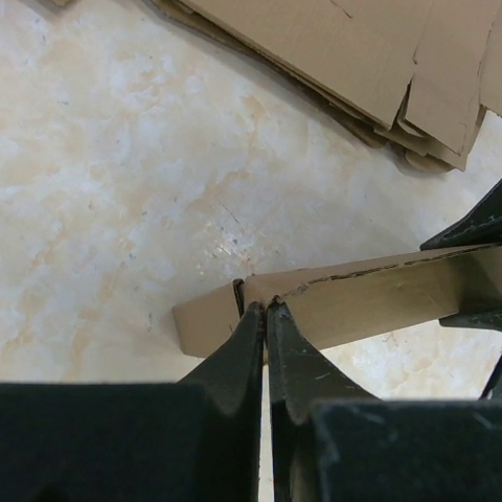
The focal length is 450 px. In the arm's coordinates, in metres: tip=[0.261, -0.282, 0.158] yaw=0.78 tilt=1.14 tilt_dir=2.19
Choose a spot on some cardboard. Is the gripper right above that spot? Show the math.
Cardboard: pixel (355, 300)
Where the gripper would land: (212, 328)
Gap right in the picture ≈ 0.037 m
Gap up in the picture ≈ 0.005 m
Picture right, in the arm's axes = (cos(yaw), sin(yaw)) = (cos(0.78), sin(0.78)) = (0.711, 0.703)
Picture up, in the arm's axes = (-sin(yaw), cos(yaw)) = (-0.703, 0.711)
Move = gap right × picture right + gap up × picture up = 0.037 × (0.711, 0.703) + 0.005 × (-0.703, 0.711) = (0.023, 0.030) m
New position = tip + move = (0.261, -0.282) + (0.023, 0.030) = (0.284, -0.252) m
Distance to move = √(0.023² + 0.030²) = 0.038 m
Lined up (within 0.02 m)? 0.038 ≥ 0.02, so no
